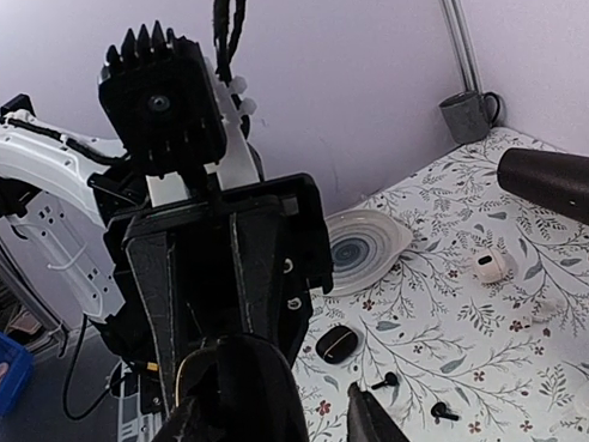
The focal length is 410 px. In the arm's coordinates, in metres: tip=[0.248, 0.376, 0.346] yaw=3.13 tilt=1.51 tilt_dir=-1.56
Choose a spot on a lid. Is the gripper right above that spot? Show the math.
Lid: at (260, 397)
Going straight down, the gripper lands at: (276, 411)
Error right in the picture ≈ 0.001 m
Error up in the picture ≈ -0.002 m
Picture right, in the arm's axes = (cos(yaw), sin(yaw)) = (cos(3.13), sin(3.13)) = (-1.000, 0.012)
Picture up, in the arm's axes = (-sin(yaw), cos(yaw)) = (-0.012, -1.000)
Move = error right * picture right + error up * picture up = 0.001 * (-1.000, 0.012) + (-0.002) * (-0.012, -1.000) = (-0.001, 0.002) m
New position = tip + move = (0.248, 0.376) + (-0.001, 0.002) = (0.247, 0.378) m
Distance to move = sqrt((-0.001)^2 + 0.002^2) = 0.002 m
Lined up (within 0.02 m)? 0.002 < 0.02, so yes
